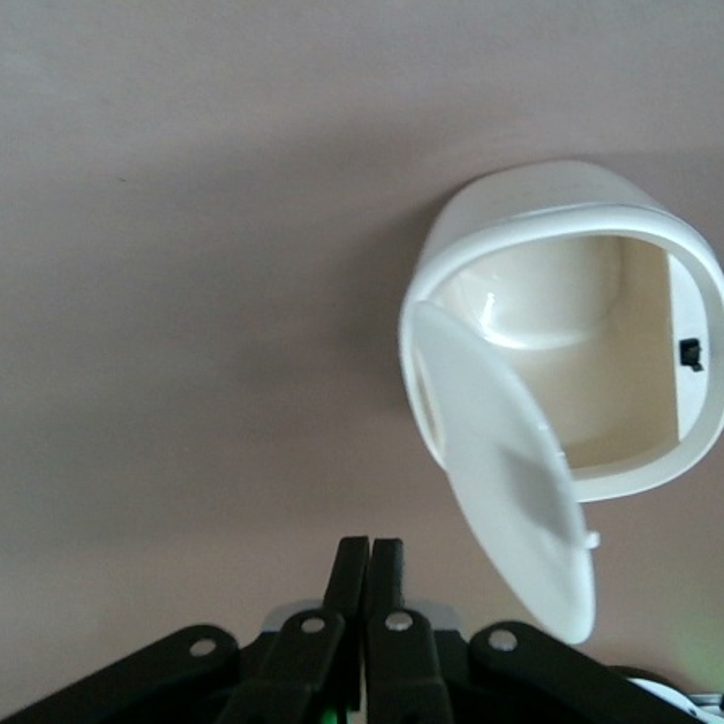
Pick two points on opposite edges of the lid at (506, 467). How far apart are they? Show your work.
True size ≈ 12.7 cm
Edge pixels: (425, 301), (588, 634)
Apparent size = √((588 − 425)² + (634 − 301)²) = 371 px
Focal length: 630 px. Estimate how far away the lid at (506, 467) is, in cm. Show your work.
Depth = focal length × true size / apparent size = 630 × 12.7 / 371 = 21.6 cm
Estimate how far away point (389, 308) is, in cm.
39.3
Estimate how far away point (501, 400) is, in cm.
20.3
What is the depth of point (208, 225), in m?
0.379
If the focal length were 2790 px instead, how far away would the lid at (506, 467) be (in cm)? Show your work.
Depth = focal length × true size / apparent size = 2790 × 12.7 / 371 = 95.5 cm
